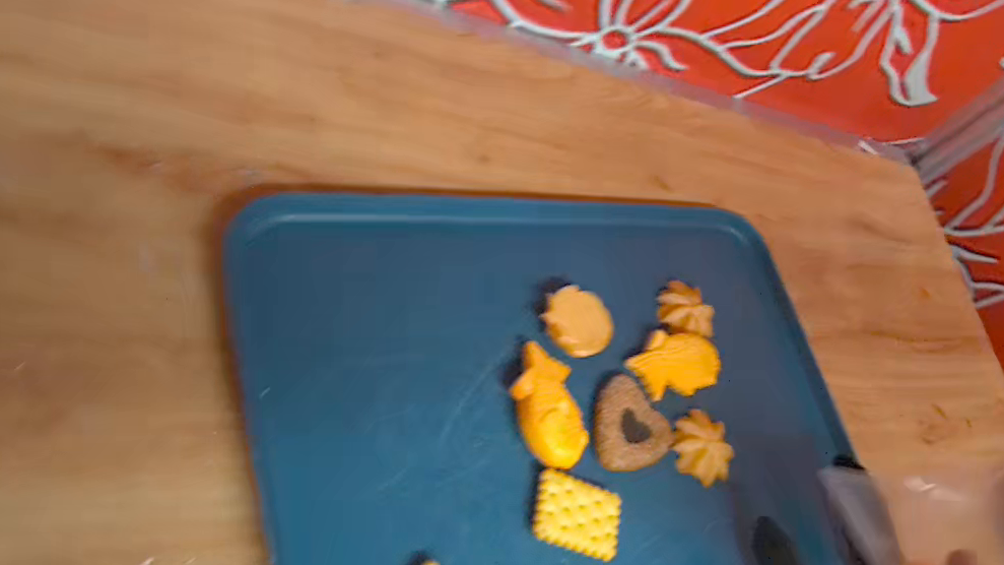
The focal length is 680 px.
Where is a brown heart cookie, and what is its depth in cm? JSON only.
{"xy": [629, 431], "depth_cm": 37.4}
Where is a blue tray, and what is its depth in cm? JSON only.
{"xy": [386, 296], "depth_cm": 34.2}
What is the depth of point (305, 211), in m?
0.336
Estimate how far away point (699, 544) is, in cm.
38.1
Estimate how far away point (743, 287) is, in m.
0.500
